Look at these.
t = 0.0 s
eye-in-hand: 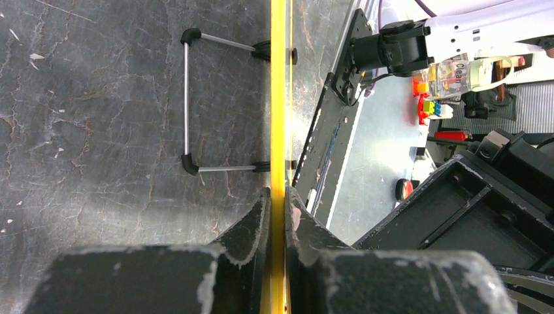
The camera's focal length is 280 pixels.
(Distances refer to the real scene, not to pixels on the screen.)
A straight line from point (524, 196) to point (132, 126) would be 11.7 inches long.
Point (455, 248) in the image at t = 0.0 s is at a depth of 5.8 inches.
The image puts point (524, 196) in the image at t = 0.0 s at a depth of 5.5 inches.
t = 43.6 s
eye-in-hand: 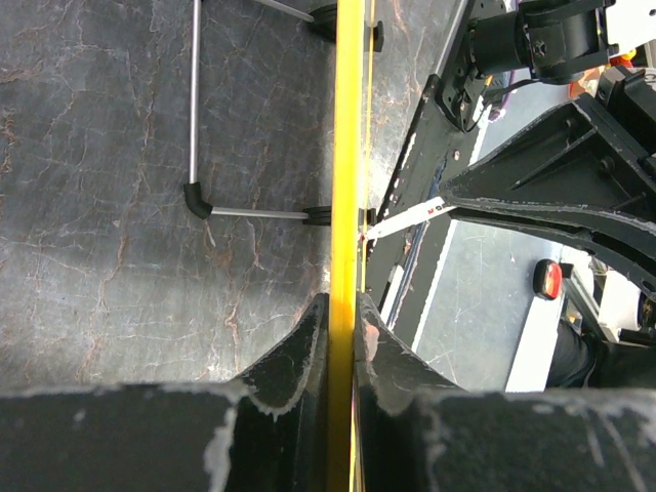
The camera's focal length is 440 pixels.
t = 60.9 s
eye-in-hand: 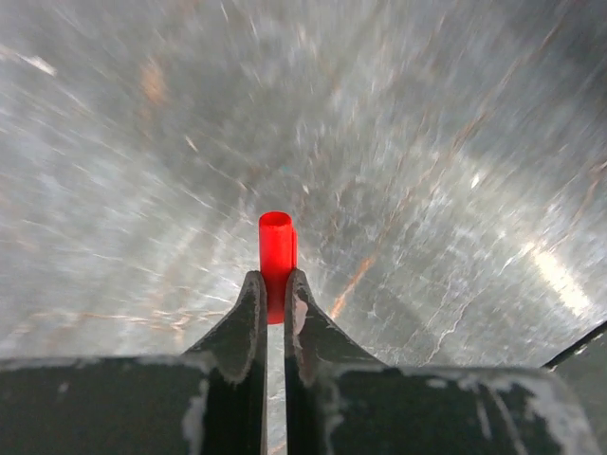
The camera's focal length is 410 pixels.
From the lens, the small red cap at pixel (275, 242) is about 5.2 inches away.
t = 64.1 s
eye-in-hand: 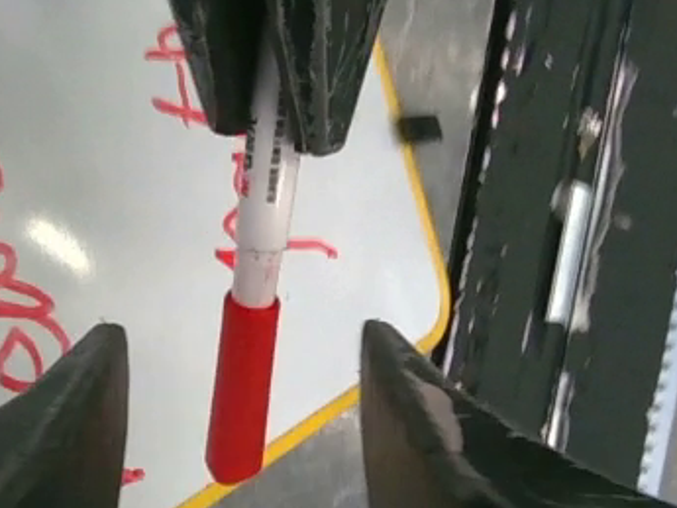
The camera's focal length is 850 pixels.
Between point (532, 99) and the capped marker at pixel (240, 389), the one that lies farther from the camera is point (532, 99).
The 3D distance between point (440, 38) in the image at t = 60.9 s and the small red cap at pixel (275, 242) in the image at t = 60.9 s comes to 6.7 inches.
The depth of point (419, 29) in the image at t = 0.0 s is 17.3 inches.
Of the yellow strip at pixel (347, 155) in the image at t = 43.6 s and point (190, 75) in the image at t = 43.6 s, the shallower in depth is the yellow strip at pixel (347, 155) in the image at t = 43.6 s.
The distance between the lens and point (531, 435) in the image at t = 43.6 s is 1.2 inches.
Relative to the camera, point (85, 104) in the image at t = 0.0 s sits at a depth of 9.4 inches.
